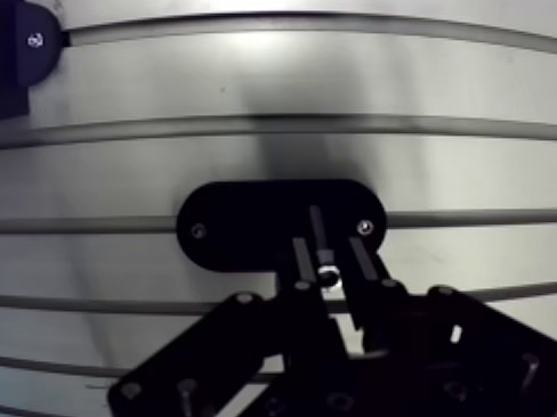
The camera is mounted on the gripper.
| depth at point (320, 128) | 21.3 cm. |
| point (222, 152) → the tabletop at pixel (430, 166) length | 10.6 cm. |
| distance between point (148, 228) and the black oval holder at pixel (234, 223) | 4.9 cm. |
